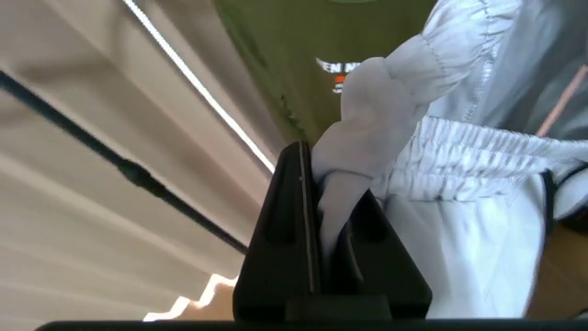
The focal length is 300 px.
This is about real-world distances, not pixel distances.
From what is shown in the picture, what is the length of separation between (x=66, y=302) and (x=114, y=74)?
2.737 feet

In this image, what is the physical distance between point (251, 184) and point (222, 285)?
2.124 feet

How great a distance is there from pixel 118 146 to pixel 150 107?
0.11m

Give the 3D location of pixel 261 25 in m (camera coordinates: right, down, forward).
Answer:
(-0.051, -0.243, 0.515)

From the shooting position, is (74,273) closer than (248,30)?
No

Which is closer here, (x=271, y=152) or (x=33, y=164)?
(x=33, y=164)

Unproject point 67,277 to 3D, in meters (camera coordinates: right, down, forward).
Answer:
(-0.664, 0.330, 0.883)

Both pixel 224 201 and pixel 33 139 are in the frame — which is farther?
pixel 224 201

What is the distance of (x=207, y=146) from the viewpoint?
0.81 metres

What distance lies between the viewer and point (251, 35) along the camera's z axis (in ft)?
1.80

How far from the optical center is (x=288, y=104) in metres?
0.70

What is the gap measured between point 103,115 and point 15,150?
0.17 meters

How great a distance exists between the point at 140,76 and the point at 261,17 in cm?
28.2

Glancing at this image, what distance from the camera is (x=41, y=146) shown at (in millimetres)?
576

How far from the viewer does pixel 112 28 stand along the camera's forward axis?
49.9 centimetres

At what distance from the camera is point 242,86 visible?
0.67 m

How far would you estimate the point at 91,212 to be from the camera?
2.464 feet

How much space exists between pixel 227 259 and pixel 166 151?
0.60 meters

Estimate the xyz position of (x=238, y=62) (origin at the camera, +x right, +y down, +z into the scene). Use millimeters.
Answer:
(-111, -221, 635)

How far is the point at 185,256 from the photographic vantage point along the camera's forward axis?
1050mm

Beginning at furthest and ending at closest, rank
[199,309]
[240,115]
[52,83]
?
1. [199,309]
2. [240,115]
3. [52,83]

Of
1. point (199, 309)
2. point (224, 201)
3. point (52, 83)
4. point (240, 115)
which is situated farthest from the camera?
point (199, 309)

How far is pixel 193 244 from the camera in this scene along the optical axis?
1.02 metres
